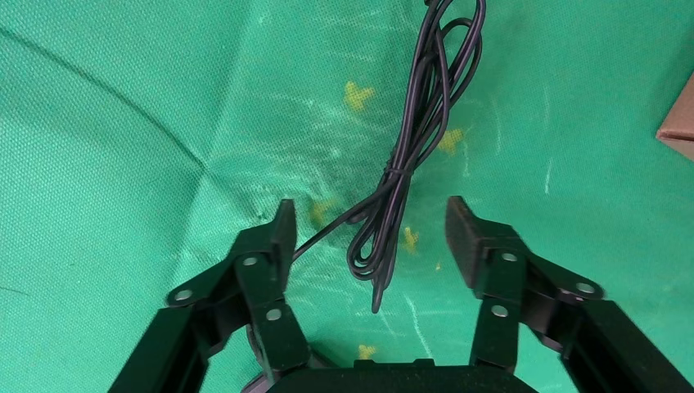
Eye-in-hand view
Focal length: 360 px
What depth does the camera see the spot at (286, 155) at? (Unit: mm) ~178 mm.
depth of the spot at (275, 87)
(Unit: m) ~0.168 m.
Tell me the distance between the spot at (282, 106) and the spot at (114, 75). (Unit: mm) ~72 mm.
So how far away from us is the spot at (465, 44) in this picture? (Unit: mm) ~163 mm.
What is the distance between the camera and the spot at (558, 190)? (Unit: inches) ~8.7 in.
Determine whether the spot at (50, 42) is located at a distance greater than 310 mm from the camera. No.
